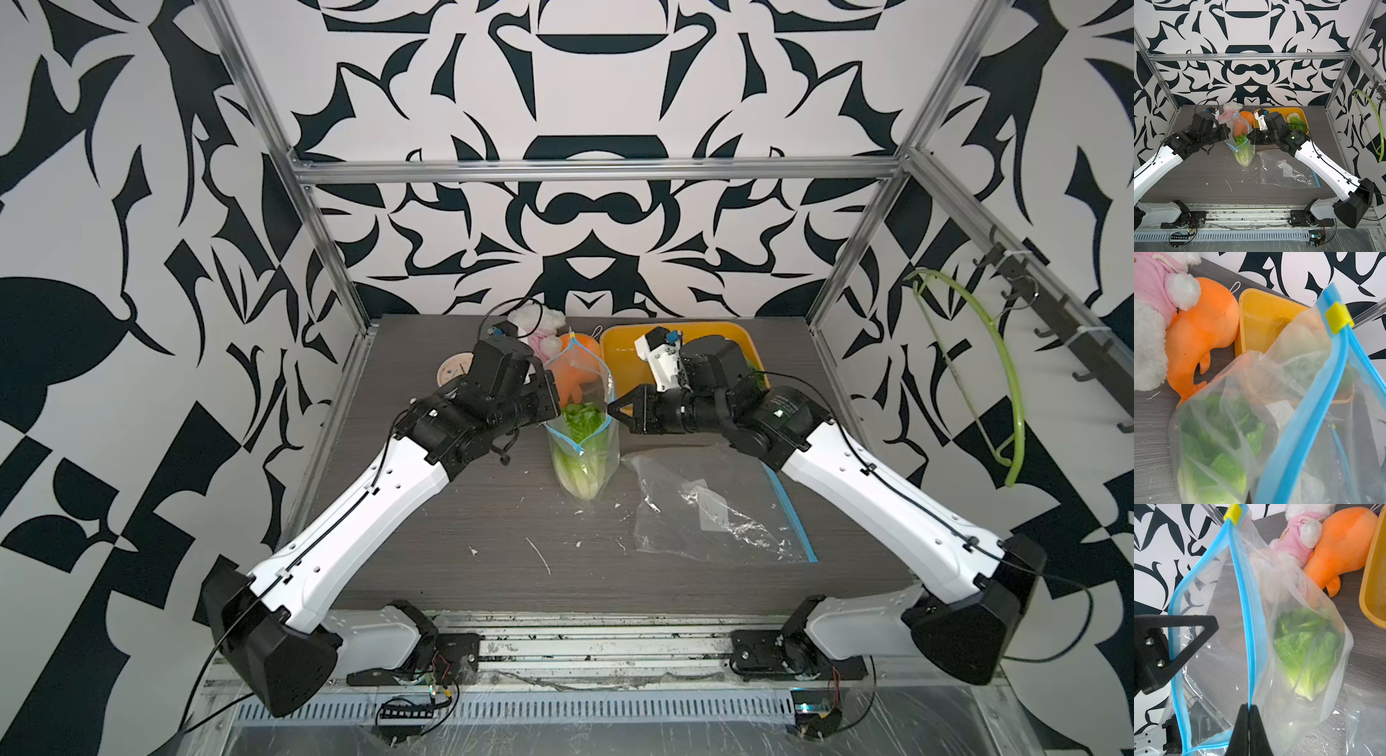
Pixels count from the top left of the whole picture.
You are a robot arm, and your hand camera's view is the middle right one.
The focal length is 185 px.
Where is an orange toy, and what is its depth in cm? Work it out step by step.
Position in the image: (1203, 322)
Opposite edges: (1171, 386), (1226, 288)
Apparent span = √((1226 − 1171)² + (386 − 288)²) = 112 px
Real span ≈ 19.1 cm
Distance = focal length × real span ÷ apparent span = 185 × 19.1 ÷ 112 = 31.5 cm
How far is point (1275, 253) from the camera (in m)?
0.482
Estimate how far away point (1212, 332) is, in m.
0.325
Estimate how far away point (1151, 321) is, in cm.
25.5
